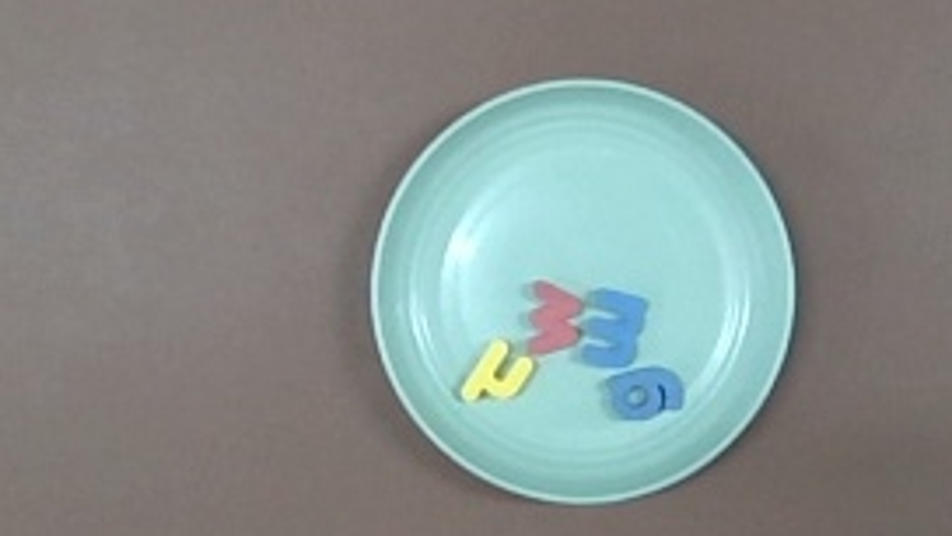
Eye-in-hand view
* **the green plate at [589, 190] measured width:** 7.8 inches.
* **depth reading for the green plate at [589, 190]:** 26.0 inches.
